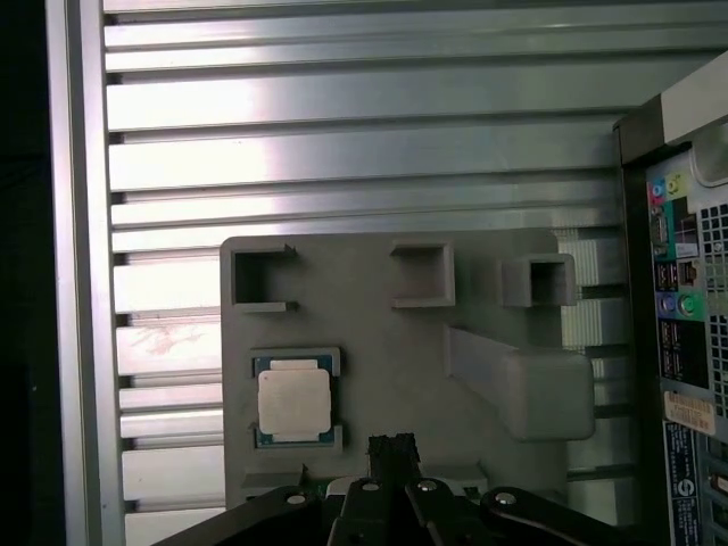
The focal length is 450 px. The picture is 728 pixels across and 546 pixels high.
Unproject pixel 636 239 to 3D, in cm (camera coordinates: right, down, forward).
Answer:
(17.2, -2.5, 28.1)

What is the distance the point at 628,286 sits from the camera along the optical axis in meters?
0.285

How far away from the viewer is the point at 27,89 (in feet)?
3.664

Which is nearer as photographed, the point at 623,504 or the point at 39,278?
the point at 623,504

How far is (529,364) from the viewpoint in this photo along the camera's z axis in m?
0.150

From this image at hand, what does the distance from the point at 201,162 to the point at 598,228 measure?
266 mm

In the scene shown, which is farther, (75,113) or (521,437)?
(75,113)

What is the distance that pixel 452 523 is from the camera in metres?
0.096

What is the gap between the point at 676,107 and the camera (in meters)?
0.235

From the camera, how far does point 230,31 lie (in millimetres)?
296

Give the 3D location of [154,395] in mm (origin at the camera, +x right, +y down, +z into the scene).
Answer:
(-135, 75, 289)

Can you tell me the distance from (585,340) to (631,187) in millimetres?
102

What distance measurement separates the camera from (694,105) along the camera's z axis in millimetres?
223

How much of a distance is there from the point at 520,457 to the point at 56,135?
1.201ft

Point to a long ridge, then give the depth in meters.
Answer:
[518, 381], 0.150 meters

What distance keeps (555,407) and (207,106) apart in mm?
270

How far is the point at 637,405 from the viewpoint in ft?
0.922
